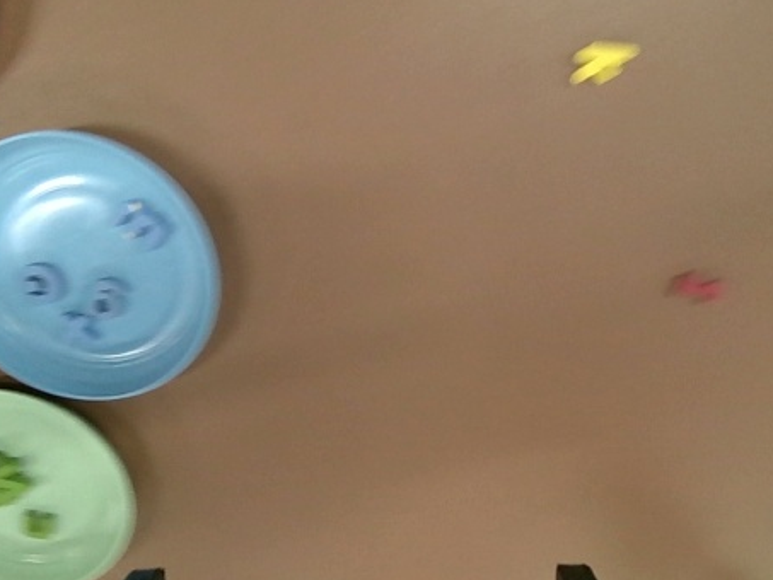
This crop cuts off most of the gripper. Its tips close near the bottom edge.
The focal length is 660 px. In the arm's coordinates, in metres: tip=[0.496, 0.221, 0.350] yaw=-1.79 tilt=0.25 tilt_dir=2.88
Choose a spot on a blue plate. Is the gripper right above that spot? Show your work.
Blue plate: at (77, 265)
Where the gripper would land: (389, 247)
Offset right in the image ≈ -0.231 m
Offset up in the image ≈ -0.010 m
Image right, in the arm's axes = (cos(yaw), sin(yaw)) = (cos(-1.79), sin(-1.79)) = (-0.217, -0.976)
Image up, in the arm's axes = (-sin(yaw), cos(yaw)) = (0.976, -0.217)
Move = offset right × image right + offset up × image up = -0.231 × (-0.217, -0.976) + (-0.010) × (0.976, -0.217) = (0.040, 0.228) m
New position = tip + move = (0.496, 0.221) + (0.040, 0.228) = (0.536, 0.449) m
Length of the move = √(0.040² + 0.228²) = 0.231 m
Lined up (within 0.02 m)? 0.231 ≥ 0.02, so no
